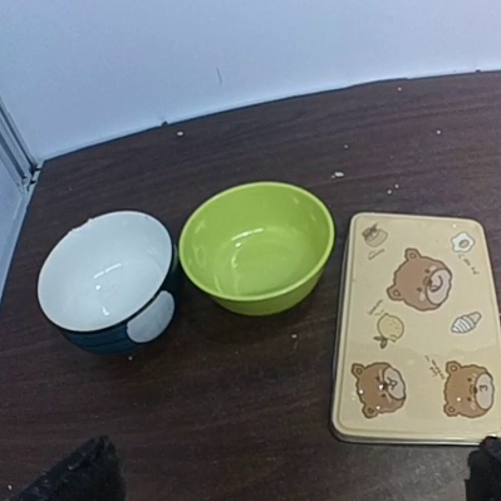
Query: Which way is the bear-printed lid from the gripper, left or right?
Result: right
Query: How far forward until the jaws are level with the bear-printed lid?
Result: 15.4 centimetres
Query: Which way must you shift to be aligned with the green bowl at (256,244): left or right?
Result: left
